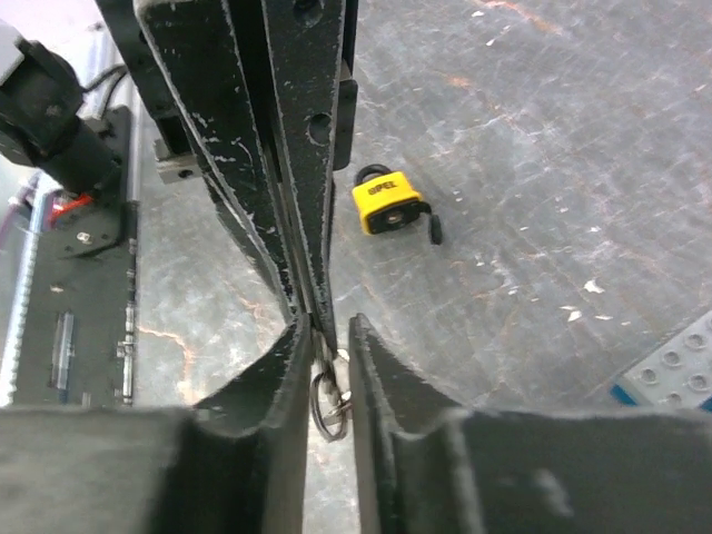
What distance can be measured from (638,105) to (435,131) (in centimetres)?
16.0

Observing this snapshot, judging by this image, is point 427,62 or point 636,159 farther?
point 427,62

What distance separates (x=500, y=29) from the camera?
0.47 metres

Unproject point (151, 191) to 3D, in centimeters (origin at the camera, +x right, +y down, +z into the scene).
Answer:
(-20.7, -7.6, 47.8)

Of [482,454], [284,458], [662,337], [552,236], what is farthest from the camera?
[552,236]

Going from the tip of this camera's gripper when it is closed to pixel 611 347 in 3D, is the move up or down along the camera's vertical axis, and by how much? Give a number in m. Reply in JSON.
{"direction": "down", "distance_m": 0.034}

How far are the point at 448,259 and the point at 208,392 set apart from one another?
0.21m

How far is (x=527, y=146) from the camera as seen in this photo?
40.0cm

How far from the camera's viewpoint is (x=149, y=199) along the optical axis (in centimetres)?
47.3

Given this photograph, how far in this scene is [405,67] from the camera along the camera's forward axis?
478 mm

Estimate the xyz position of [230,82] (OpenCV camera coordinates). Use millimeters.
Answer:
(-33, -49, 126)

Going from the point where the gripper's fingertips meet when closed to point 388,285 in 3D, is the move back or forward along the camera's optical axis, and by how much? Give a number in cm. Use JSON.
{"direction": "forward", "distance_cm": 21.9}

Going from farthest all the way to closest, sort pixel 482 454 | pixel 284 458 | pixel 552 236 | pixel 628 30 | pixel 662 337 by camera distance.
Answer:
pixel 628 30
pixel 552 236
pixel 662 337
pixel 284 458
pixel 482 454

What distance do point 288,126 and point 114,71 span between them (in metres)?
0.57

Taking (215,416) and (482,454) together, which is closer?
(482,454)

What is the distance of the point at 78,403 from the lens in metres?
0.38

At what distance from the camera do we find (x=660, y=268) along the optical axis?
328mm

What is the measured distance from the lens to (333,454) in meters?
0.32

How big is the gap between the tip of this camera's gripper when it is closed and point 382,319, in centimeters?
20.9

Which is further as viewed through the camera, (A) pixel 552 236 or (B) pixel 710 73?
(B) pixel 710 73

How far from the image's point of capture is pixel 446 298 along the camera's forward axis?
0.35 m

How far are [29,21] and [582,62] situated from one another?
0.70 m

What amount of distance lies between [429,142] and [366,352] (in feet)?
1.14

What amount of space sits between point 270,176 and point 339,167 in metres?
0.07

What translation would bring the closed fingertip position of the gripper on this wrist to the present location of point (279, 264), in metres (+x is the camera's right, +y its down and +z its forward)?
(-0.016, -0.018, 0.005)

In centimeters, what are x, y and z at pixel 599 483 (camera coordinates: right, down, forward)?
(1.6, 1.4, 3.2)

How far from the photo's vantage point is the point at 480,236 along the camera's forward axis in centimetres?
37.0
